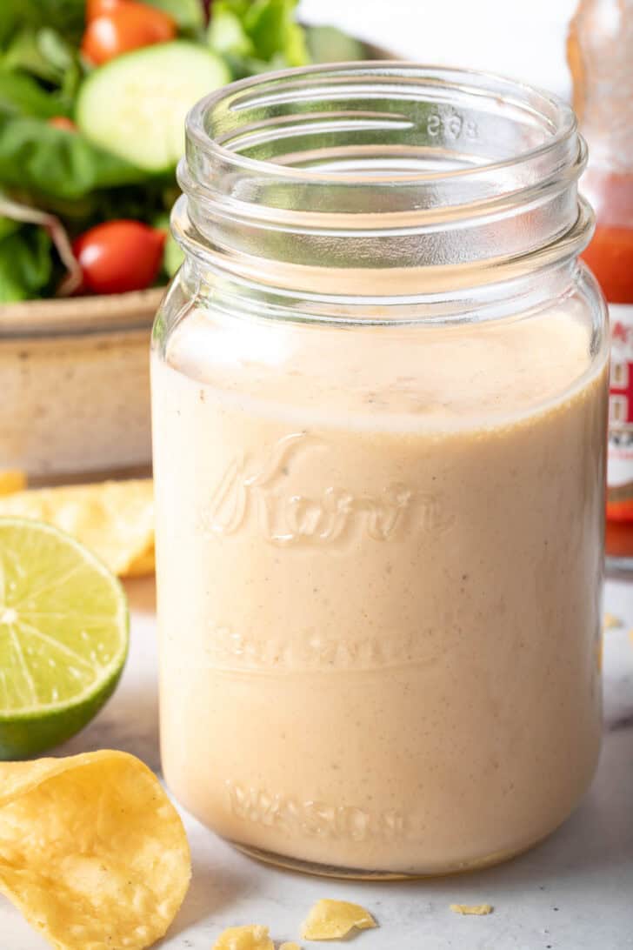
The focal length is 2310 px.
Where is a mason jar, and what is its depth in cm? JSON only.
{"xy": [380, 473], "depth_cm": 38.2}
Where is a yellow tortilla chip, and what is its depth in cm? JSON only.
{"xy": [335, 920], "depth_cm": 40.1}
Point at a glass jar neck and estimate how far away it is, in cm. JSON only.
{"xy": [381, 183], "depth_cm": 36.8}
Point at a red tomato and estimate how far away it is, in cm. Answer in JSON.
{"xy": [120, 257], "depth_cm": 65.3}
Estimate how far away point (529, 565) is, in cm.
39.5
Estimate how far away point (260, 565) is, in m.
0.40
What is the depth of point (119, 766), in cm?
41.2
